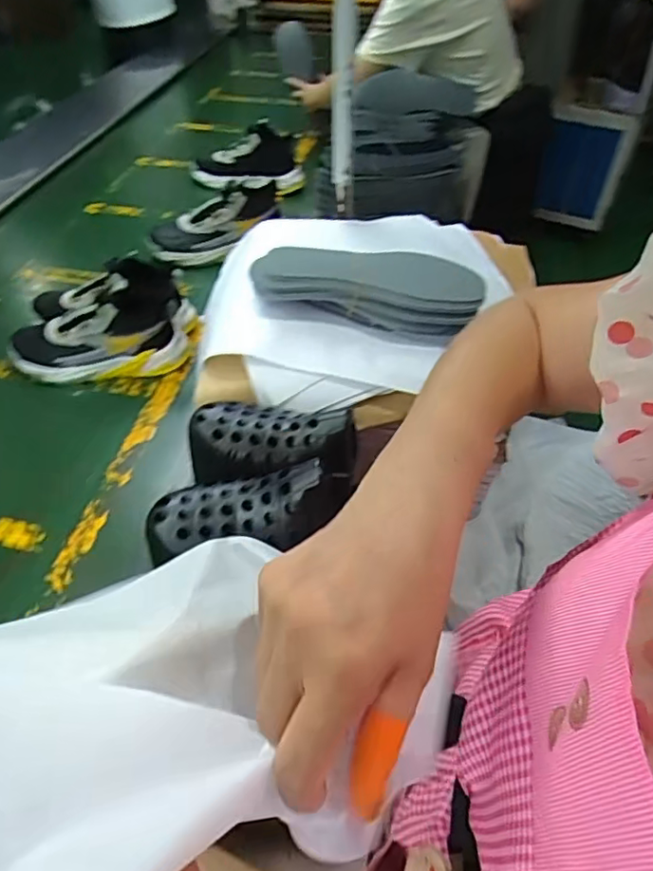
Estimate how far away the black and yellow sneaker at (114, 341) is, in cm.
95.1
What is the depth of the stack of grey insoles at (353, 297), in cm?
65.7
